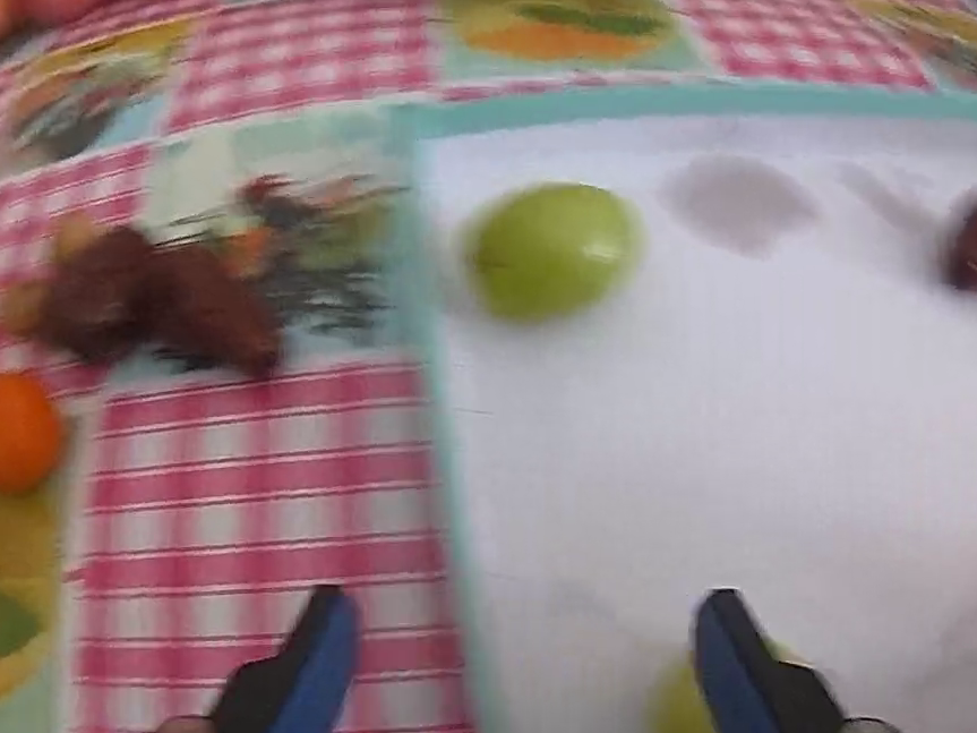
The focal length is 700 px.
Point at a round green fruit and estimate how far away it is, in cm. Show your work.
Pixel: (554, 248)
Edges: (472, 276), (636, 222)
Size in the image = sqrt((636 - 472)^2 + (276 - 222)^2) = 173 px
Physical size: about 4.9 cm
Depth = focal length * physical size / size in the image = 700 * 4.9 / 173 = 19.8 cm
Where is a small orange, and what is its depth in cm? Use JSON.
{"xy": [13, 432], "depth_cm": 16.6}
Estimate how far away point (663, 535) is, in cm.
18.0
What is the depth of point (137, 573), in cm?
17.5
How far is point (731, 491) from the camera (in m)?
0.186
